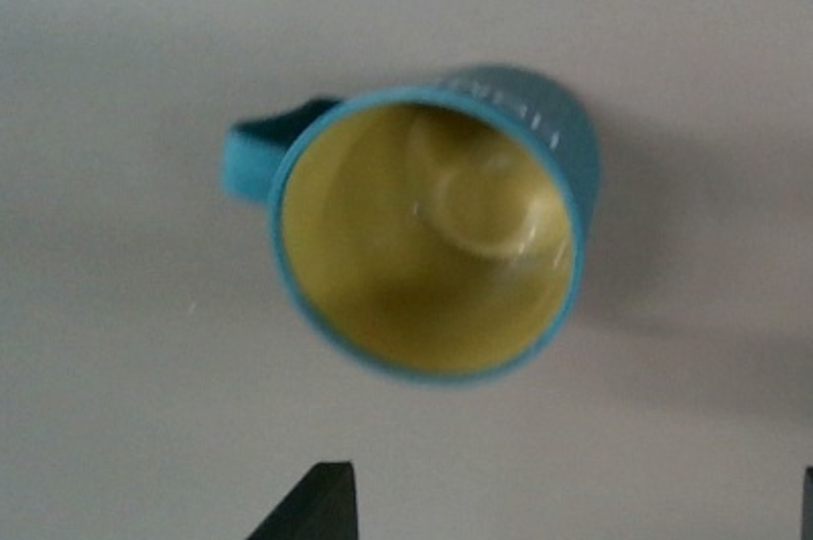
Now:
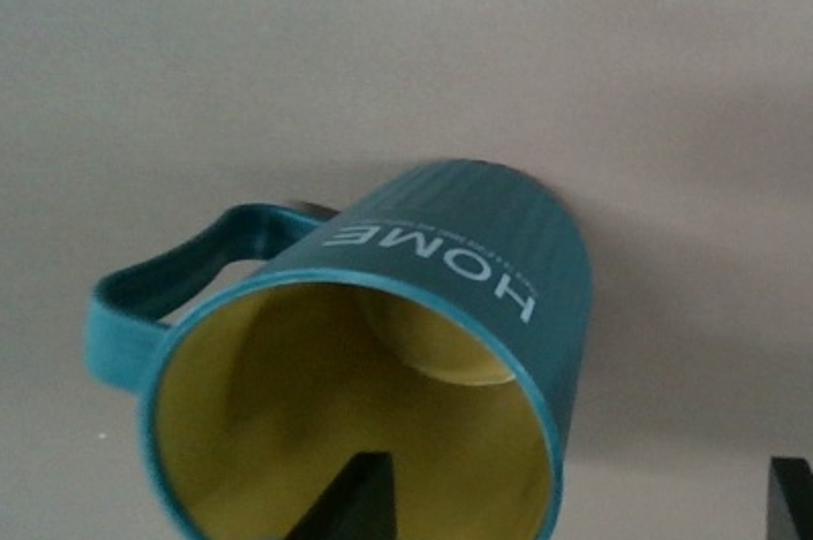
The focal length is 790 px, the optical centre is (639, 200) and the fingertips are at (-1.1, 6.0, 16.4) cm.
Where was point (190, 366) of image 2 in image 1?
[307, 174]
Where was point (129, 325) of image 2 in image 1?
[261, 145]
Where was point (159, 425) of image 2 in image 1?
[283, 223]
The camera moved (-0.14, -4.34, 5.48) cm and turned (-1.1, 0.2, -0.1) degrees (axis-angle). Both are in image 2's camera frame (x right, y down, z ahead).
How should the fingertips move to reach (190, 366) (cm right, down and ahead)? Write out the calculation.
Match in image 1: (307, 174)
Lens distortion: small
Corrected for the turn = (307, 174) rotated by (1.1, -0.2, 0.1) degrees = (304, 158)
Shift in y = 158 - 366 = -208 px
Pixels from centre = 158 - 200 = -42 px
Depth = (focal length * move down - pixels from centre * move ahead) / shift = (790 * (-4.34) - (-42) * 5.48) / (-208) = (-3428.6 - (-230.16)) / (-208) = -3198.44 / (-208) = 15.4 cm
Right of the camera ~ -8.9 cm
Down from the camera ~ 3.3 cm
Offset = (right, down, depth) - fingertips = (-8.9, 3.3, 15.4) - (-1.1, 6.0, 16.4) = (-7.8, -2.7, -1.0) cm
Would the fingertips close on that exact spot? no
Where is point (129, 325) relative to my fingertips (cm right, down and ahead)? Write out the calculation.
Match in image 1: (261, 145)
Lens distortion: small
Corrected for the turn = (261, 145) rotated by (1.1, -0.2, 0.1) degrees = (257, 129)
Shift in y = 129 - 325 = -196 px
Pixels from centre = 129 - 200 = -71 px
Depth = (focal length * move down - pixels from centre * move ahead) / shift = (790 * (-4.34) - (-71) * 5.48) / (-196) = (-3428.6 - (-389.08)) / (-196) = -3039.52 / (-196) = 15.5 cm
Right of the camera = (x - centre x) * depth / focal length = (129 - 639) * 15.5 / 790 = -10.0 cm
Down from the camera = (y - centre y) * depth / focal length = (325 - 200) * 15.5 / 790 = 2.5 cm
Offset = (right, down, depth) - fingertips = (-10.0, 2.5, 15.5) - (-1.1, 6.0, 16.4) = (-8.9, -3.5, -0.9) cm
Would the fingertips close on that exact spot? no
